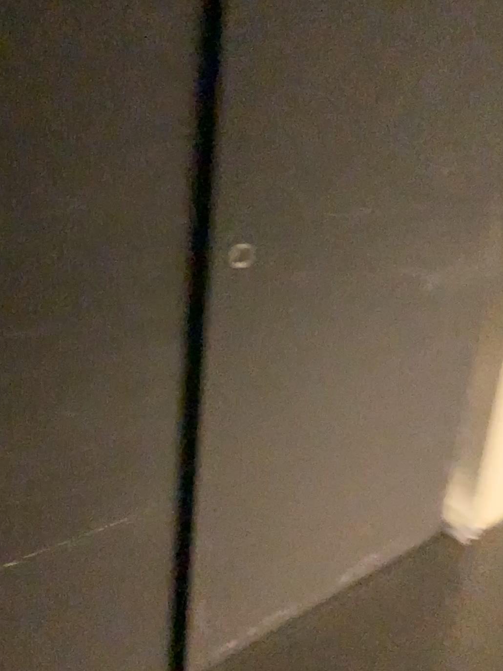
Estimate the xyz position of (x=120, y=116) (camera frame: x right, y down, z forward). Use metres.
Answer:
(-0.22, -0.37, 1.32)

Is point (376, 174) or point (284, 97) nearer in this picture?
point (284, 97)

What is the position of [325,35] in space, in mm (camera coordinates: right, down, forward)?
(144, -588, 1537)

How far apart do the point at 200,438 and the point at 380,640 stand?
823mm

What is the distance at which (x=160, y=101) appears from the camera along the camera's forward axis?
1.36 m

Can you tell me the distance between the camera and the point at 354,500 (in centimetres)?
221

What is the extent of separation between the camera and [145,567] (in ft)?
5.72

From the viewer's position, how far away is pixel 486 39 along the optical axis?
1.94 meters

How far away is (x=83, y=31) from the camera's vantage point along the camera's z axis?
1.20 metres

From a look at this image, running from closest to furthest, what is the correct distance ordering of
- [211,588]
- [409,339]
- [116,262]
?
1. [116,262]
2. [211,588]
3. [409,339]

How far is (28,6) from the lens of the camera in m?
1.13

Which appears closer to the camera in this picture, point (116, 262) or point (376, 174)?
point (116, 262)

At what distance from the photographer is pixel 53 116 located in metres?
1.20

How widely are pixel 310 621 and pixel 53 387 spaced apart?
1.10 meters

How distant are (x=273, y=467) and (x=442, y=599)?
0.73 metres

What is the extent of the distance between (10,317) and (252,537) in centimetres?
92

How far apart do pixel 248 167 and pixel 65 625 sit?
1.01 metres

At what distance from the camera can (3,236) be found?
122 cm

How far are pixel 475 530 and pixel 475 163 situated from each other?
1200mm

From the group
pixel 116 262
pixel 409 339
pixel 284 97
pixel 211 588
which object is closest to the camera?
pixel 116 262

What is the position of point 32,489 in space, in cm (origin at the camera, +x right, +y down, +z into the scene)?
(-41, 29, 144)

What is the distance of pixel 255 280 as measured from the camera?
1633mm

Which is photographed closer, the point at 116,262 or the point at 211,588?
the point at 116,262
